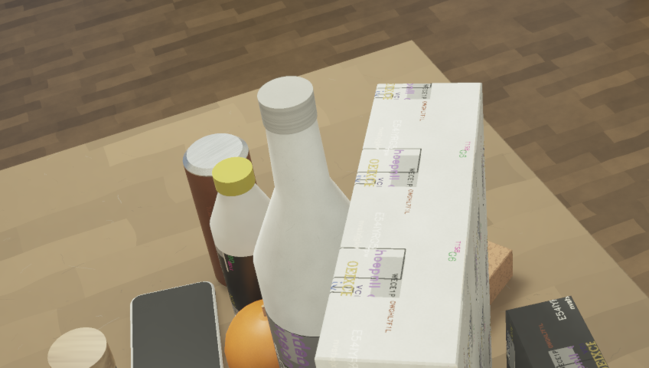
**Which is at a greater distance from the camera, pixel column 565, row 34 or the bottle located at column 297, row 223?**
Pixel column 565, row 34

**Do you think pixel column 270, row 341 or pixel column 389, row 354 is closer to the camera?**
Pixel column 389, row 354

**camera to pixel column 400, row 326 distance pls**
37.6 cm

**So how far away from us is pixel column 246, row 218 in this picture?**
71.4 cm

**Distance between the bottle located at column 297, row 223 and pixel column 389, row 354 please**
18.9 cm

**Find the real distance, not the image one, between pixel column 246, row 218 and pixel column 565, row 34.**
162.2 cm

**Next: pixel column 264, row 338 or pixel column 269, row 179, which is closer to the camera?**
Pixel column 264, row 338

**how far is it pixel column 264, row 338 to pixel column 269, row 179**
27.0 cm

